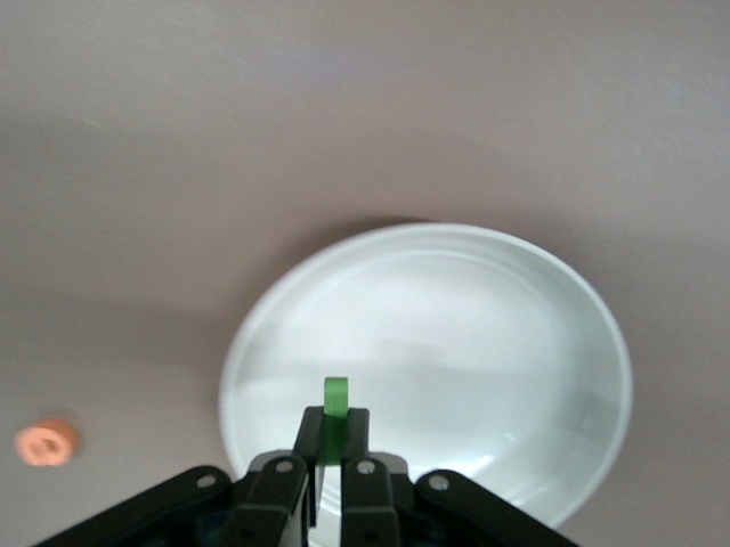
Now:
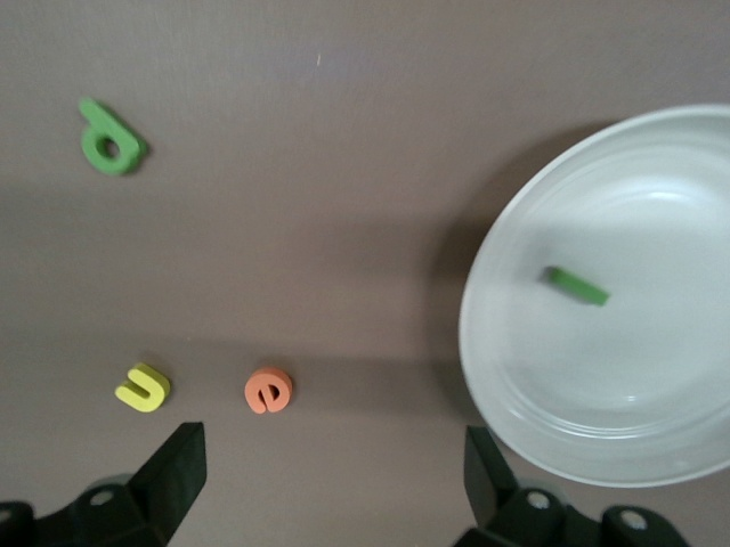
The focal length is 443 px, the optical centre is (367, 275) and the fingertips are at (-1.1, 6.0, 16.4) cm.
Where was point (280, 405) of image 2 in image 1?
[55, 459]
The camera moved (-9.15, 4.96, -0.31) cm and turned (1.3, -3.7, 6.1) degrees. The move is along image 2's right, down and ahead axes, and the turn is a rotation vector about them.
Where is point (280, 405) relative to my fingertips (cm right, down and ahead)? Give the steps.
Match in image 1: (55, 459)
Lens distortion: small
With the camera's turn undone = (55, 459) rotated by (-1.3, 3.7, -6.1) degrees = (114, 493)
Disparity in x = 114 - 280 = -166 px
Pixels from centre = 114 - 367 = -253 px
Depth = (focal length * move right - pixels from centre * move ahead) / disparity = (443 * (-9.15) - (-253) * (-0.31)) / (-166) = (-4053.45 - 78.43) / (-166) = -4131.88 / (-166) = 24.9 cm
Right of the camera = (x - centre x) * depth / focal length = (280 - 367) * 24.9 / 443 = -4.9 cm
Down from the camera = (y - centre y) * depth / focal length = (405 - 275) * 24.9 / 443 = 7.3 cm
From the fingertips = (right, down, depth) - fingertips = (-4.9, 7.3, 24.9) - (-1.1, 6.0, 16.4) = (-3.8, 1.3, 8.5) cm
Between the fingers? no
